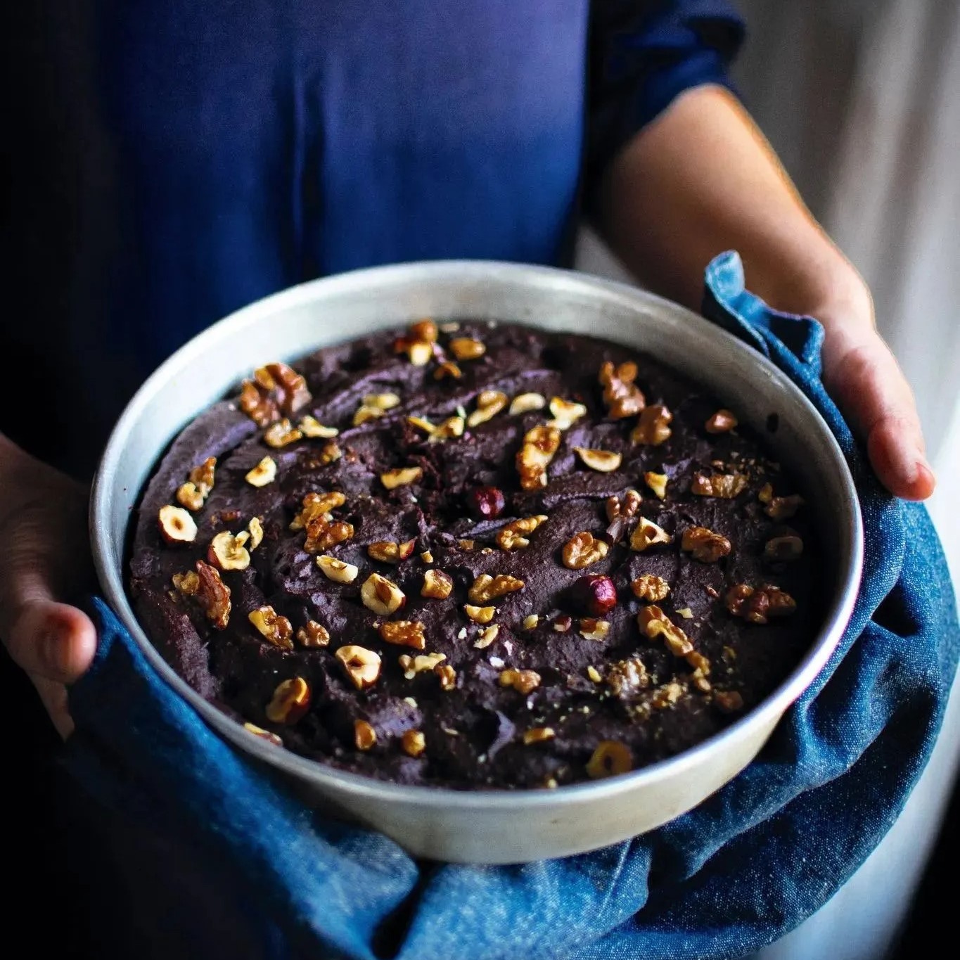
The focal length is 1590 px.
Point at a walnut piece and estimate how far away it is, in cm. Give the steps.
Location: (759, 602)
Opposite edges: (726, 600), (796, 605)
Span in pixels = sqrt((796 - 726)^2 + (605 - 600)^2) = 70 px
Real span: about 2.2 cm
Distance = focal length * real span / span in pixels = 1590 * 2.2 / 70 = 50.0 cm
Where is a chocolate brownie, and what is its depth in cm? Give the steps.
Location: (475, 556)
Opposite edges: (134, 541), (811, 575)
Span in pixels = sqrt((811 - 134)^2 + (575 - 541)^2) = 678 px
Real span: about 22.2 cm
Distance = focal length * real span / span in pixels = 1590 * 22.2 / 678 = 52.1 cm
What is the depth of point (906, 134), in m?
0.750
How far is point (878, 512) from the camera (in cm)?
51.9
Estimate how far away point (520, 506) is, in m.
0.541
